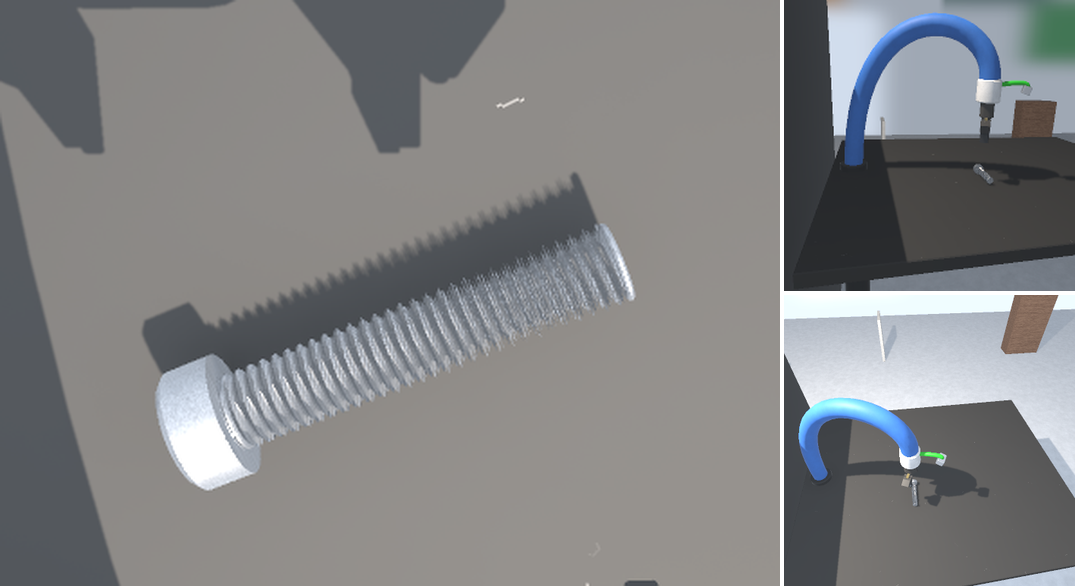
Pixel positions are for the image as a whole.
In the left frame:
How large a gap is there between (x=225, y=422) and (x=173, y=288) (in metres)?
0.039

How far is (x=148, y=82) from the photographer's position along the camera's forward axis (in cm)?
26.3

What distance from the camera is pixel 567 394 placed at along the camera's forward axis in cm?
28.9

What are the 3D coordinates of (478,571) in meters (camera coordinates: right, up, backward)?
(0.024, -0.076, -0.305)

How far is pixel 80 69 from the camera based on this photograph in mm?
261

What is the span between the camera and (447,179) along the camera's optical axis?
0.271 meters

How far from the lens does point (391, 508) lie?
298 millimetres

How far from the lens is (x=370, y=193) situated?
272 mm

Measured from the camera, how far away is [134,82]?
263mm

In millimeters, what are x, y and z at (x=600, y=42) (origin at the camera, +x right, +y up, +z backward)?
(49, 58, -262)

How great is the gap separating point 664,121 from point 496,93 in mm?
40

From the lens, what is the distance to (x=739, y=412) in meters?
0.291

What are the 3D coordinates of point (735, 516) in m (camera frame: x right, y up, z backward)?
(0.092, -0.059, -0.301)

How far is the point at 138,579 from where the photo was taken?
304 mm
